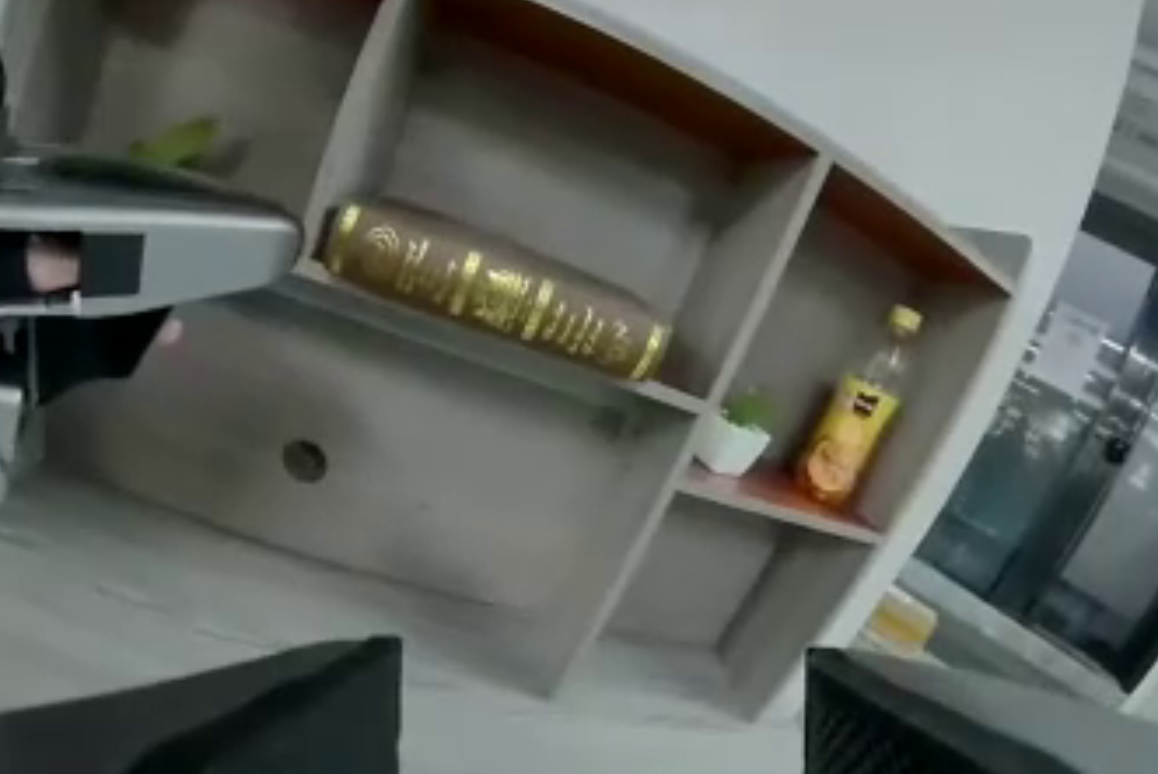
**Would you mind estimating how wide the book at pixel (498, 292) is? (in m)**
I'd put it at 0.054 m.

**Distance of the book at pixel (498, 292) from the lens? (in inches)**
Looks like 12.3 in.

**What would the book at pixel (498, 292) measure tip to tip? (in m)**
Around 0.227 m long.

